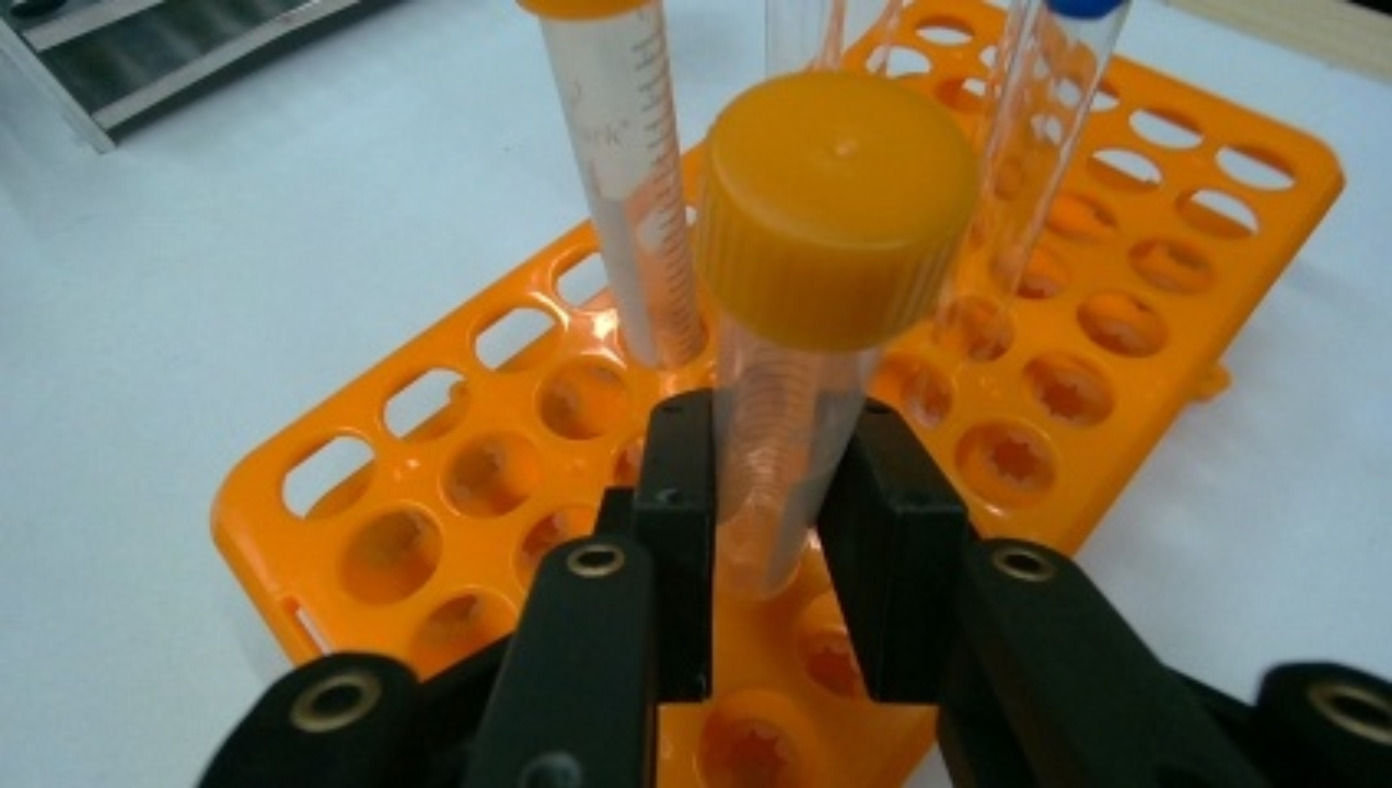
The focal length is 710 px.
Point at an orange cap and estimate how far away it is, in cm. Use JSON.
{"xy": [838, 192], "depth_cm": 4.8}
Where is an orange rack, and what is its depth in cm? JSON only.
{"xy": [392, 513], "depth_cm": 13.0}
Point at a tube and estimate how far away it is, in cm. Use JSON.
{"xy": [605, 37], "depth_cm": 8.7}
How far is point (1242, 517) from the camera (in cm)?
17.4
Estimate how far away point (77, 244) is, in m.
0.24
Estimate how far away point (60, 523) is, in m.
0.18
